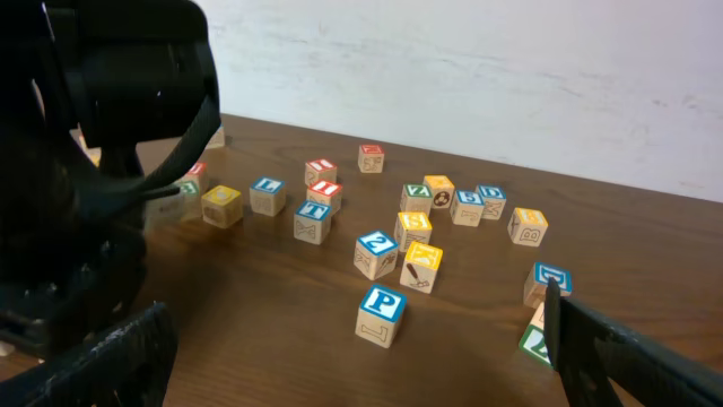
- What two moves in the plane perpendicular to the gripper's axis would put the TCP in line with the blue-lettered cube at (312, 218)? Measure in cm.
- Shift 4.6 centimetres to the left and 9.3 centimetres down.
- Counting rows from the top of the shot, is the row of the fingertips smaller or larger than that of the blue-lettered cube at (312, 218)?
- The row number is larger for the fingertips.
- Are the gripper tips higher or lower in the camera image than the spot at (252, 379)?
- In the camera image, the gripper tips appear higher than the spot at (252, 379).
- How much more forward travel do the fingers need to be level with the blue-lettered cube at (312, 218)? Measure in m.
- Something like 0.249 metres.
